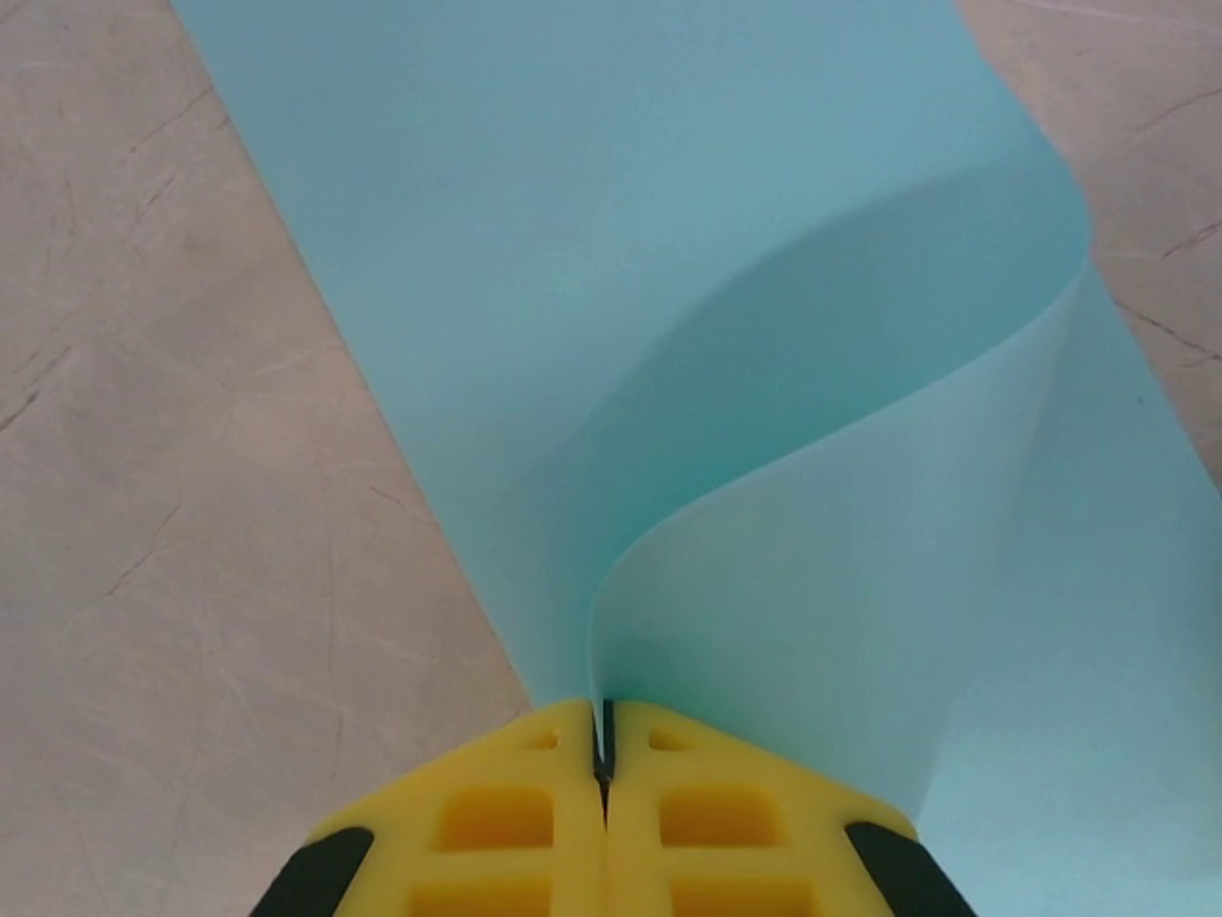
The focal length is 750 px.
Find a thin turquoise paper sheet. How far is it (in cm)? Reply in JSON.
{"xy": [749, 358], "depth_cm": 10.3}
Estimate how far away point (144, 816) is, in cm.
10.6
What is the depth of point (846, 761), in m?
0.10
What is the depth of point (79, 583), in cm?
10.5
